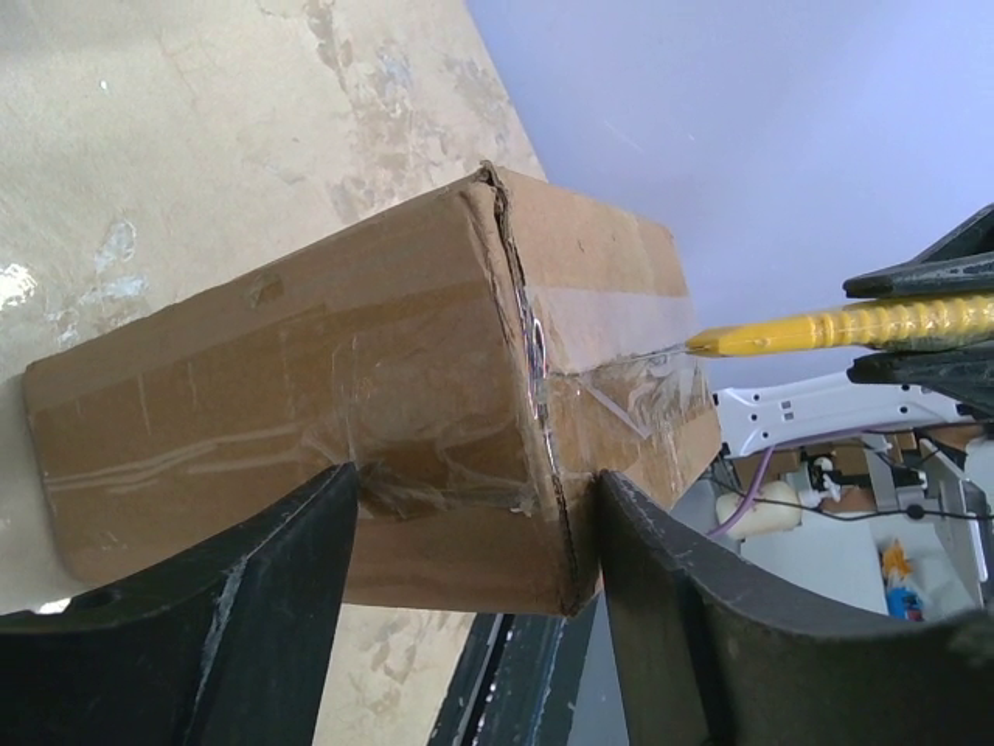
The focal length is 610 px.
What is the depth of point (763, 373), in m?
0.882
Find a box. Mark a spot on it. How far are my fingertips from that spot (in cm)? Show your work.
Where the fingertips would meet: pixel (473, 478), depth ≈ 14.8 cm
Box: pixel (457, 345), depth ≈ 12.2 cm
Forward = object depth − fingertip depth = 12.2 − 14.8 = -2.6 cm
Right of the fingertips ≈ -0.2 cm
Down from the fingertips ≈ -3.1 cm
Straight-line distance = √(forward² + right² + down²) = √((-2.6)² + (-0.2)² + (-3.1)²) = 4.1 cm
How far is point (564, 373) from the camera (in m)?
0.132
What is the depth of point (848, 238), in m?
0.745
